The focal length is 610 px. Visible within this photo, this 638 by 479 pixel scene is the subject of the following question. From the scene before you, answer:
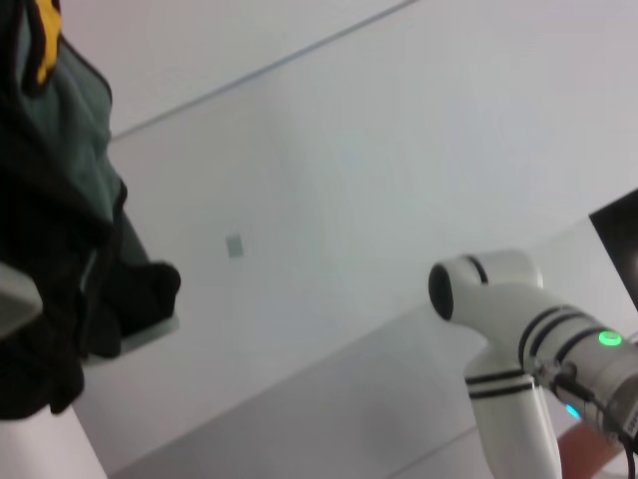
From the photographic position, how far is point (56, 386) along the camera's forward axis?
223 millimetres

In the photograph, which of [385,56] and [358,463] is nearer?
[385,56]

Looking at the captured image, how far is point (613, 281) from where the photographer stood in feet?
4.828

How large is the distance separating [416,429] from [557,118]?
719 millimetres

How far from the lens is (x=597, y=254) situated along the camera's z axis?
1472 mm

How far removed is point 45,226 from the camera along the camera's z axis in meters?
0.198

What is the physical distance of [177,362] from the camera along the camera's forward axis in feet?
2.569

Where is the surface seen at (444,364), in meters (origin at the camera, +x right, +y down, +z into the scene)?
(0.276, 0.255, 1.275)

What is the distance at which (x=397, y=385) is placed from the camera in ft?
4.132

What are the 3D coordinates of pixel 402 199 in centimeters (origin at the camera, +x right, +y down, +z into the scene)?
(12.1, -5.9, 81.8)

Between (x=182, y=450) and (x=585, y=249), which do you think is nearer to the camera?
(x=182, y=450)

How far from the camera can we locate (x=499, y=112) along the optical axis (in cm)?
83.3

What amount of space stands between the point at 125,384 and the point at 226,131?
345 mm

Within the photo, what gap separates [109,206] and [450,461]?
108.8 cm

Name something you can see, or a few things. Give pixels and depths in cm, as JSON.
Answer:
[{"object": "bunched towel", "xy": [70, 150], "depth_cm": 38.2}]

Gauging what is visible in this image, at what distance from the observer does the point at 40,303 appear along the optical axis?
178 mm

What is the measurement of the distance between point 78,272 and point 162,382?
0.584 m

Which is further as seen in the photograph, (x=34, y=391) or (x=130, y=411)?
(x=130, y=411)
